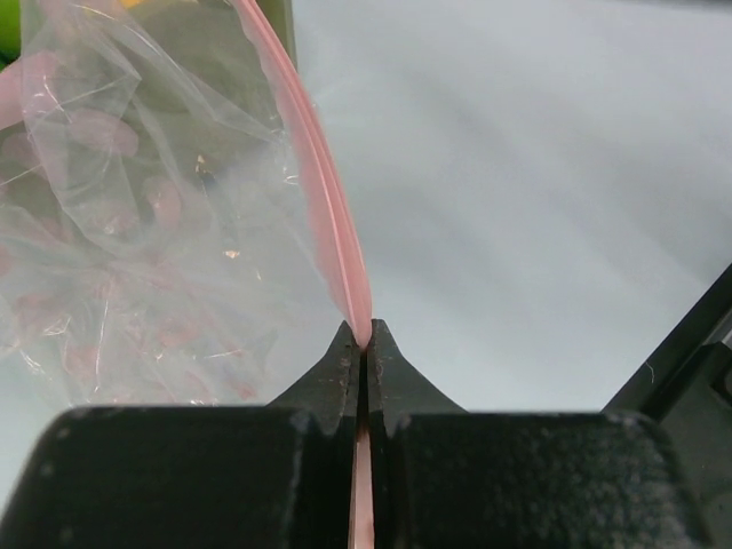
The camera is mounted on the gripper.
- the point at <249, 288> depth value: 32 centimetres.
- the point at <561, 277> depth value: 33 centimetres.
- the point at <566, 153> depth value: 36 centimetres.
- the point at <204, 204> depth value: 33 centimetres.
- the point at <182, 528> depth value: 3 centimetres.
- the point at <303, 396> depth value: 8 centimetres.
